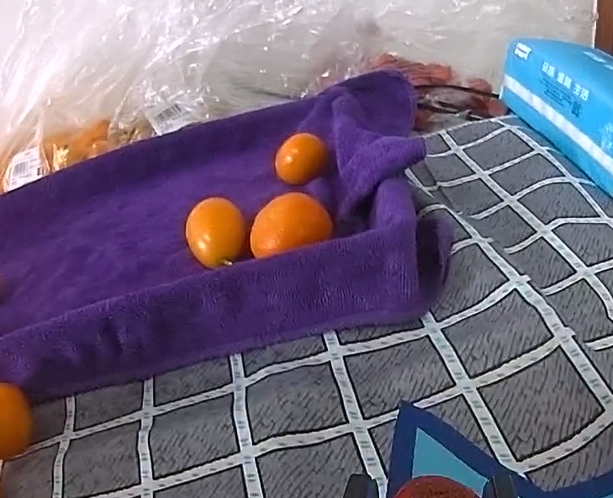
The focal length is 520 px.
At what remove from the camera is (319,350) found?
212mm

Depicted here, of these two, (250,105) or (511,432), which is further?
(250,105)

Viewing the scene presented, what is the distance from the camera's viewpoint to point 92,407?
215mm

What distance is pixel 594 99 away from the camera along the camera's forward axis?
0.866ft

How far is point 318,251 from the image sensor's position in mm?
212

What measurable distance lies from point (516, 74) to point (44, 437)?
0.373 m

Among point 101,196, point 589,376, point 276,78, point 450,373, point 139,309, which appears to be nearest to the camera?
point 589,376

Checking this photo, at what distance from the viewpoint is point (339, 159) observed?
1.027 feet

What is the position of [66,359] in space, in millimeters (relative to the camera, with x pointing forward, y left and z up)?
(213, 110, -43)

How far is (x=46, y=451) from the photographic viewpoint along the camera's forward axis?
19.8 cm

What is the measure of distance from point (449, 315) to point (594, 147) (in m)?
0.152

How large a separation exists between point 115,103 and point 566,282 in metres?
0.422

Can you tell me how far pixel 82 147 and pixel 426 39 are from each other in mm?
325

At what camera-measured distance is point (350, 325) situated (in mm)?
215

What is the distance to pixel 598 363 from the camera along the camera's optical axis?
16.6 cm

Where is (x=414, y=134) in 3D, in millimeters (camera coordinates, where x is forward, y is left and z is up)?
(373, -76, 86)

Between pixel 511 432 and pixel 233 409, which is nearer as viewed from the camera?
pixel 511 432

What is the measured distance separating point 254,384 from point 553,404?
0.116 m

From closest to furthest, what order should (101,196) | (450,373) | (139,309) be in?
(450,373)
(139,309)
(101,196)

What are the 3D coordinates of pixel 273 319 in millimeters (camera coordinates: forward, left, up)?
(216, 14, -29)

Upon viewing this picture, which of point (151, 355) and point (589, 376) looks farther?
point (151, 355)

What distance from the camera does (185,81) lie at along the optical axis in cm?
40.8

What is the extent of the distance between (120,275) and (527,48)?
1.005 feet
